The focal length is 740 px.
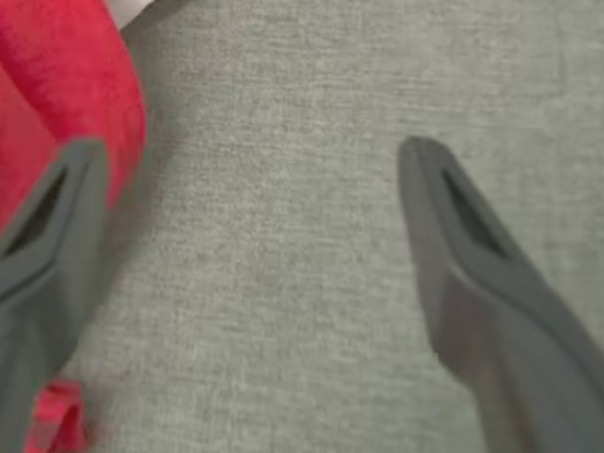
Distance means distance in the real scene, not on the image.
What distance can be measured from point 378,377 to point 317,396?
0.014m

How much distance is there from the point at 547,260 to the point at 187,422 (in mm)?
88

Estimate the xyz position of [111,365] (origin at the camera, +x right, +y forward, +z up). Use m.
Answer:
(-0.045, 0.176, -0.032)

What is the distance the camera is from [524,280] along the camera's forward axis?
0.275 feet

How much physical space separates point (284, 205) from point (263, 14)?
0.179 ft

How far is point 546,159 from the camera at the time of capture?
0.572 feet

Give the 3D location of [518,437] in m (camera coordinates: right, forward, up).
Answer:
(0.020, 0.074, -0.020)

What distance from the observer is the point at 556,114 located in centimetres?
17.6

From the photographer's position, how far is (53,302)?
0.084m

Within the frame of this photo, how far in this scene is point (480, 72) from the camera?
0.181m

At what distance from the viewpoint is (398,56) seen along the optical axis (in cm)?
18.4

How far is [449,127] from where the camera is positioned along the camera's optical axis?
0.178 m

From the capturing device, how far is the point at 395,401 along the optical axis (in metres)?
0.167

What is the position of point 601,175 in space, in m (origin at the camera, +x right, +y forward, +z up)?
(0.068, 0.172, 0.012)

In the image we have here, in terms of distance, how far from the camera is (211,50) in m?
0.192

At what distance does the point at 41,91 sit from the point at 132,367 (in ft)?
0.222
